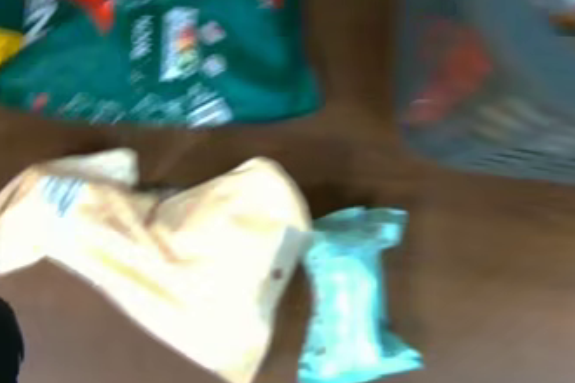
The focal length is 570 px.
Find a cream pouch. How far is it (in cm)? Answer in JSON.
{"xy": [189, 256], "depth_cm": 37.1}
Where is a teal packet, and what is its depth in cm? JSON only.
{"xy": [354, 352], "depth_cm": 36.5}
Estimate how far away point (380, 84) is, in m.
0.455
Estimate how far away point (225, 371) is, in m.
0.376
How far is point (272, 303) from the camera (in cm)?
37.8
